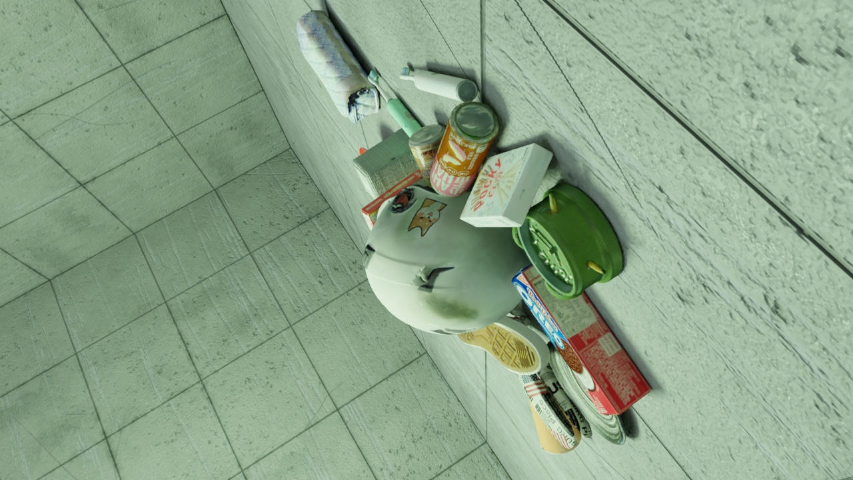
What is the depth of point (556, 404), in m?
0.995
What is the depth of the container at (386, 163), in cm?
107.4
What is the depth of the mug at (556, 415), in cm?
111.7
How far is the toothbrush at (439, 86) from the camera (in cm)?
79.7
